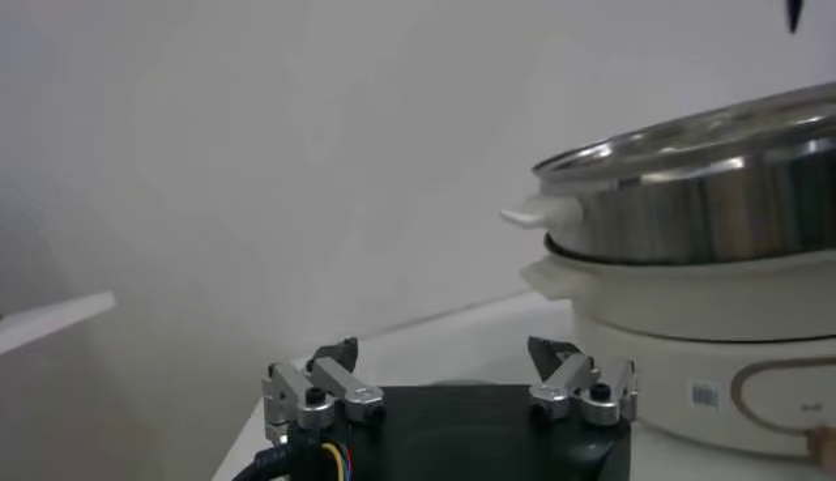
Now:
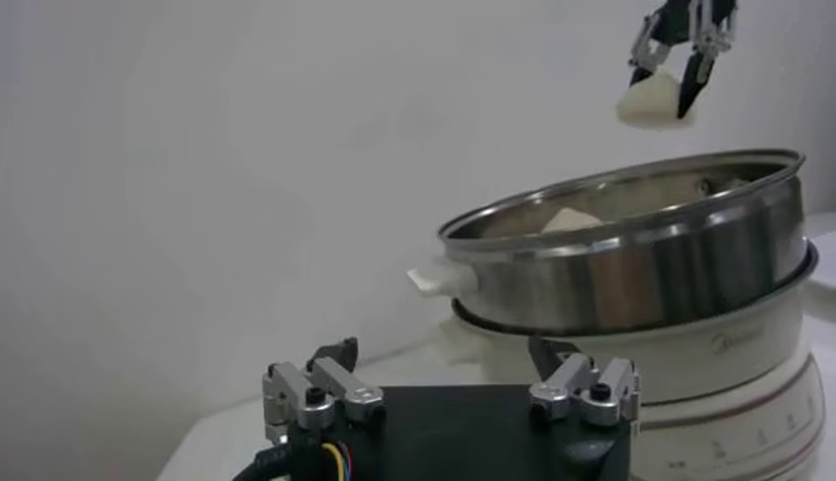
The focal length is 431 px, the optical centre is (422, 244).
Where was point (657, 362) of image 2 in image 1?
[781, 294]
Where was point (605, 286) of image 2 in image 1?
[725, 211]
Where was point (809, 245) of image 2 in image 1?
out of view
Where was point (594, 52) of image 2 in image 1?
out of view
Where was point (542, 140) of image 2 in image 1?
[631, 87]
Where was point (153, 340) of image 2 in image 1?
[250, 287]
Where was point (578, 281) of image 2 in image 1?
[691, 207]
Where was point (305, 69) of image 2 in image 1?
[386, 23]
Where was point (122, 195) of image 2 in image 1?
[221, 152]
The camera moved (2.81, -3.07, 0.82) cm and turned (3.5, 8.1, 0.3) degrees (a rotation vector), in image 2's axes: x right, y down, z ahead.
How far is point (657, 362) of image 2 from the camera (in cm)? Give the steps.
In image 1: (781, 294)
Lens distortion: small
Corrected for the turn = (781, 294) rotated by (-3.5, -8.1, -0.3) degrees = (691, 313)
Disparity in y = 313 - 362 = -49 px
Pixels from centre = 313 - 244 = 69 px
Depth = (focal length * move down - pixels from centre * move ahead) / disparity = (431 * (-3.07) - 69 * 0.82) / (-49) = (-1323.17 - 56.58) / (-49) = -1379.75 / (-49) = 28.2 cm
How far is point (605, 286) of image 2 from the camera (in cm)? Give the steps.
In image 1: (725, 211)
Lens distortion: small
Corrected for the turn = (725, 211) rotated by (-3.5, -8.1, -0.3) degrees = (641, 238)
Disparity in y = 238 - 286 = -48 px
Pixels from centre = 238 - 244 = -6 px
Depth = (focal length * move down - pixels from centre * move ahead) / disparity = (431 * (-3.07) - (-6) * 0.82) / (-48) = (-1323.17 - (-4.92)) / (-48) = -1318.25 / (-48) = 27.5 cm
